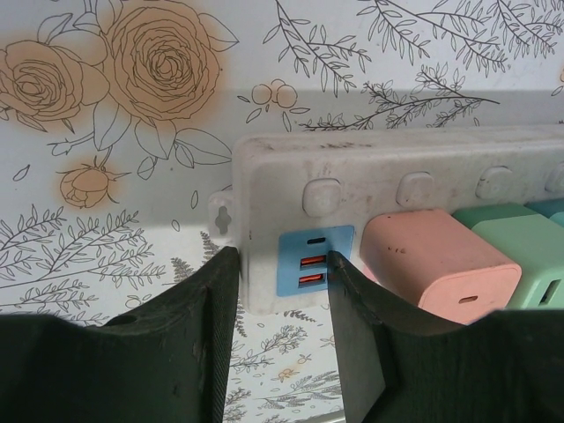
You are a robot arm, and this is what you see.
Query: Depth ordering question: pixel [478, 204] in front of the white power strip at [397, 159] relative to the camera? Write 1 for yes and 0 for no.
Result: 0
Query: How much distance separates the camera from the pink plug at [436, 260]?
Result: Roughly 12.1 cm from the viewpoint.
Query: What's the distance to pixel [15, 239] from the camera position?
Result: It's about 14.0 cm away.
